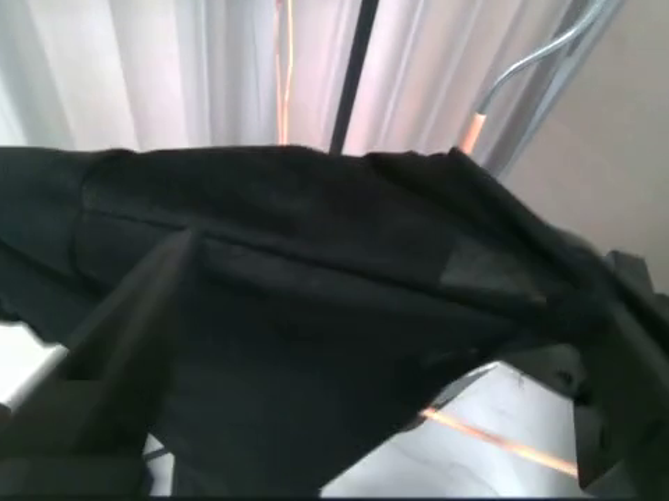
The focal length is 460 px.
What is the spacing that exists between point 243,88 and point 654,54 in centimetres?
110.8

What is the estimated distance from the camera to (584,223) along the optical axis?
148.7cm

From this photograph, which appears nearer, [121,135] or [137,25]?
[137,25]

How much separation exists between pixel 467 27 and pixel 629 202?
71.9cm

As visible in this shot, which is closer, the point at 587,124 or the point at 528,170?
the point at 587,124

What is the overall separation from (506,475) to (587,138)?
1.045 m

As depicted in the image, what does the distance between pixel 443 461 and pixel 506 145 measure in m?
1.155

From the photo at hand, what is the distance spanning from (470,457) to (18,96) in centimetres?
142.9

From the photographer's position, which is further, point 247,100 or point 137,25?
point 247,100

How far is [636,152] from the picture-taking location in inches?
51.55

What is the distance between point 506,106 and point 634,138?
18.72 inches

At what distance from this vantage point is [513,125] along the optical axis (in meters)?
1.686

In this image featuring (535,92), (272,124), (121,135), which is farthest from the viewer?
(535,92)

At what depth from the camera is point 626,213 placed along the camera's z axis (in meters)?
1.371

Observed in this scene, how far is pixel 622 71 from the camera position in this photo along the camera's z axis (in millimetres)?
1289

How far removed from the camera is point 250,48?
112.5cm

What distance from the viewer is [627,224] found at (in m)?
1.373

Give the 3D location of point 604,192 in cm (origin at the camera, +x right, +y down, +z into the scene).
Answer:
(84.8, -18.2, 141.5)

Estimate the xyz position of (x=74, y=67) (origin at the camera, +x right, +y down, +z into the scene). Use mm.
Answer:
(-582, -412, 1002)

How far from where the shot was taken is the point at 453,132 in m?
1.677

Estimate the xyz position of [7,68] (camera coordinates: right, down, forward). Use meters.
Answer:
(-0.678, -0.378, 0.925)

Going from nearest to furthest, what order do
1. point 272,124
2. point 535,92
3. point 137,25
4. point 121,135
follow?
point 137,25
point 121,135
point 272,124
point 535,92

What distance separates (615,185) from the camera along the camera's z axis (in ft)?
4.537
